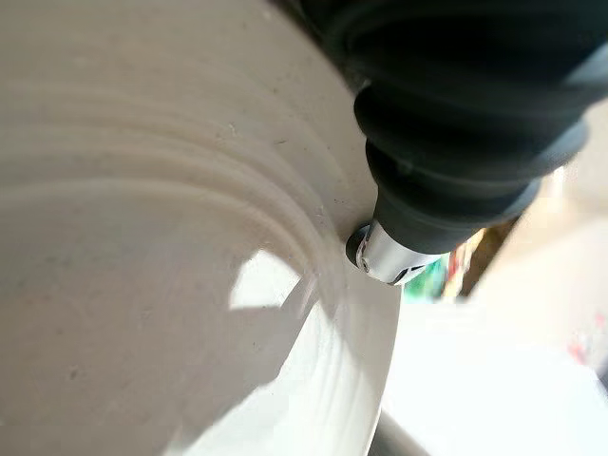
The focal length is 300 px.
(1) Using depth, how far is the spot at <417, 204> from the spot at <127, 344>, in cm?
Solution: About 11.2 cm.
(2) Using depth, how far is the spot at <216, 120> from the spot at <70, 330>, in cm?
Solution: About 8.9 cm.
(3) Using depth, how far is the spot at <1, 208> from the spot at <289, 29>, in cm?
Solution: About 10.4 cm.
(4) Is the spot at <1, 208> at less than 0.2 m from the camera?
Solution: Yes
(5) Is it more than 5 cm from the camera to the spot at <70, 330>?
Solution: Yes
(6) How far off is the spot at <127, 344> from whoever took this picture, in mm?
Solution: It's roughly 111 mm from the lens.
